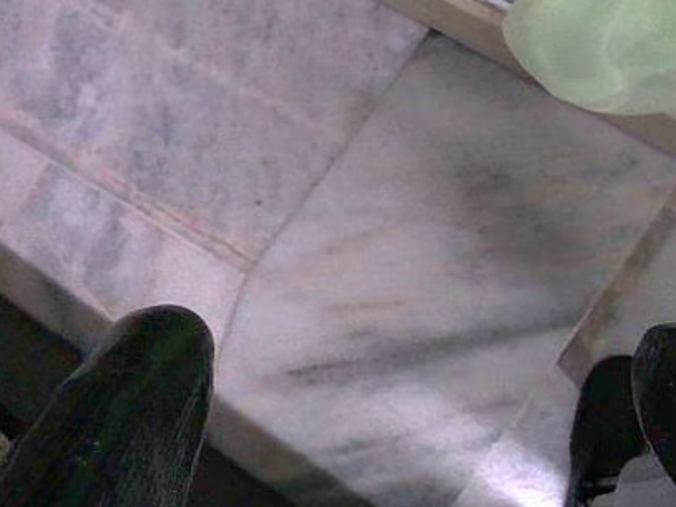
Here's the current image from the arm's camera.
<question>Which object lies further away from the lens, the surface at (477, 467) or the surface at (218, 49)?</question>
<answer>surface at (218, 49)</answer>
<question>Taking the surface at (55, 464) as the reference, how far behind it is the surface at (271, 315) in depth? (in cm) Roughly is fine. Just the number.</question>
<answer>62</answer>
<question>Which is farther from the spot the photo was taken from, the surface at (387, 431) or the surface at (108, 293)?</question>
<answer>surface at (108, 293)</answer>
<question>What's the distance from my viewpoint to the surface at (376, 24)? (in cm) Roughly is fine. Just the number.</question>
<answer>65</answer>
<question>Distance of the surface at (387, 431) relative to the surface at (376, 24)? (in cm) Roughly is fine. Just the number.</question>
<answer>39</answer>
<question>Can you estimate how far the surface at (218, 49) is from the surface at (108, 293)? (in cm) Roughly is fine. Just the number.</question>
<answer>28</answer>
